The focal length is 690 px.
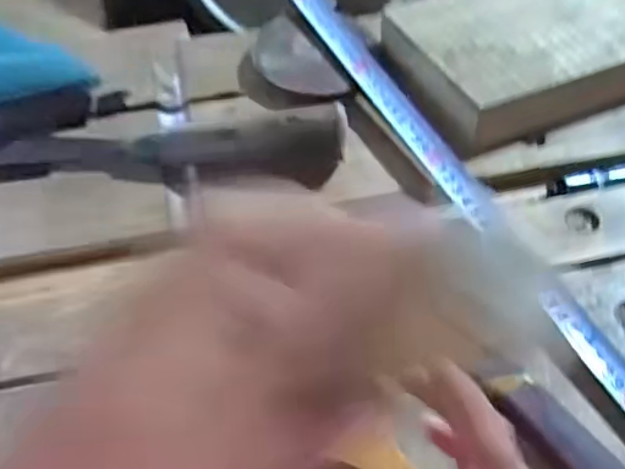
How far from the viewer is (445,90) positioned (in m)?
0.472

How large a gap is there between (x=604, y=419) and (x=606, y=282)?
0.094 meters

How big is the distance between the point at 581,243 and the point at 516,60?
138 millimetres

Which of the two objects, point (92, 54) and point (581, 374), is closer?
point (581, 374)

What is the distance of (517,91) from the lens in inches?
18.05

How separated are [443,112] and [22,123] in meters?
0.292

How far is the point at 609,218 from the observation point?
436mm

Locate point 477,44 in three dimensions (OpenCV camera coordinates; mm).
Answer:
(117, -133, 489)

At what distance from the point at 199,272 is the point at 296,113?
12.51 inches

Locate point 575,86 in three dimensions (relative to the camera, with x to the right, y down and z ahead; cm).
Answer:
(18.3, -10.3, 47.3)

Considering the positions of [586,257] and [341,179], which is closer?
[586,257]

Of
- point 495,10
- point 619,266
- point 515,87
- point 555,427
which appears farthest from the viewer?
point 495,10

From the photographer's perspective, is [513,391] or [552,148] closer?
[513,391]

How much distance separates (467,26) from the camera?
19.76 inches

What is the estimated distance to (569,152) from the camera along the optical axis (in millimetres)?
478

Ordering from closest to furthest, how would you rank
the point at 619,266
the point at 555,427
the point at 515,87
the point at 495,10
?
the point at 555,427, the point at 619,266, the point at 515,87, the point at 495,10

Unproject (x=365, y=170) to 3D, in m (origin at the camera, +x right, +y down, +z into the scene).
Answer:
(0.036, -0.043, 0.472)

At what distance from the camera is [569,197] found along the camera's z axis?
1.485 ft

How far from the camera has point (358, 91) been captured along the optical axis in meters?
0.501

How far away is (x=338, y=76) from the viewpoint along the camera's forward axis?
0.511 m

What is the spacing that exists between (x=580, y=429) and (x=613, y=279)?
0.110 meters

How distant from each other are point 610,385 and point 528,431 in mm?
57

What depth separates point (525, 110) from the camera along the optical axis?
465mm
